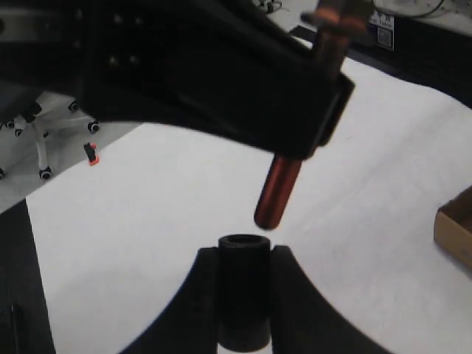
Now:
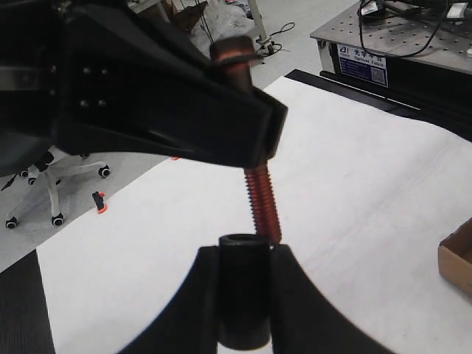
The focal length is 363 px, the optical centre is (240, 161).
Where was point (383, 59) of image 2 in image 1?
[391, 19]
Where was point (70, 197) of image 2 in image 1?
[58, 150]
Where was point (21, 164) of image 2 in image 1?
[7, 114]
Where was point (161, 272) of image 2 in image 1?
[154, 227]
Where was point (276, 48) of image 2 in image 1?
[276, 6]
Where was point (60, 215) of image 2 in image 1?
[48, 169]
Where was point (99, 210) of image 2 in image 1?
[91, 162]
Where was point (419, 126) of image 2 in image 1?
[423, 92]
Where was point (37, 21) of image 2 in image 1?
out of view
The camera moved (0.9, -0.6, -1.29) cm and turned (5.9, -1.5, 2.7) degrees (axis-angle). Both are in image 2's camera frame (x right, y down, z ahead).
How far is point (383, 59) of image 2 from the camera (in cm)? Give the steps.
Match in image 1: (391, 19)
Lens distortion: small
Corrected for the turn = (391, 19) rotated by (-5.9, 1.5, -2.7) degrees = (391, 52)
Disparity in x = 391 - 383 = 8 px, too small to triangulate
Depth ≈ 62.8 cm
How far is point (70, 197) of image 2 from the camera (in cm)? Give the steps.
Match in image 1: (58, 150)
Lens distortion: small
Corrected for the turn = (58, 150) rotated by (-5.9, 1.5, -2.7) degrees = (70, 196)
Disparity in y = 196 - 197 = -1 px, too small to triangulate
Depth ≈ 217.4 cm
